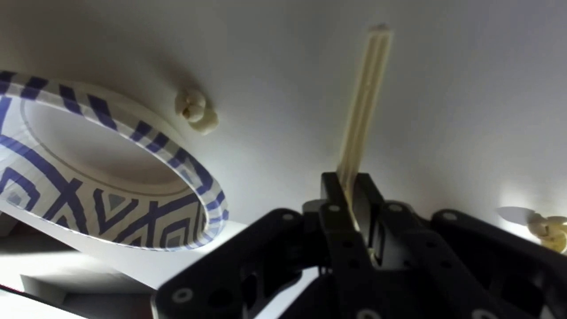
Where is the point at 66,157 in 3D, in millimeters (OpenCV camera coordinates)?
(-146, -2, 216)

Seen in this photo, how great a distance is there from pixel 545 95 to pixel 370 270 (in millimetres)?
105

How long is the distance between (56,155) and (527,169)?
10.79 inches

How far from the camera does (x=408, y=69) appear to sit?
128 millimetres

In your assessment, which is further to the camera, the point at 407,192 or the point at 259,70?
the point at 407,192

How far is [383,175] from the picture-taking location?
18.1 cm

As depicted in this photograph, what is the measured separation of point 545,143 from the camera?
0.145m

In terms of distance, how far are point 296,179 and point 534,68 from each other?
12.3 centimetres

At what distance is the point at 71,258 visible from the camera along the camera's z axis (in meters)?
1.328

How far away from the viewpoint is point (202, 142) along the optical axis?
0.185 meters

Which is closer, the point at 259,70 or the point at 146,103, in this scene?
the point at 259,70

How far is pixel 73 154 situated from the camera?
0.702ft

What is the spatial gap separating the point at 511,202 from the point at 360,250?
0.134m

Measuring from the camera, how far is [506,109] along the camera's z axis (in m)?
0.135

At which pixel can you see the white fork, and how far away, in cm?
(365, 97), 13.5 cm

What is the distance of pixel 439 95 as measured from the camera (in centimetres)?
13.5

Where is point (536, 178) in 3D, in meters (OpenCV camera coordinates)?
(0.126, 0.009, 0.163)

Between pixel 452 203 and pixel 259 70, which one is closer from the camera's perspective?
pixel 259 70
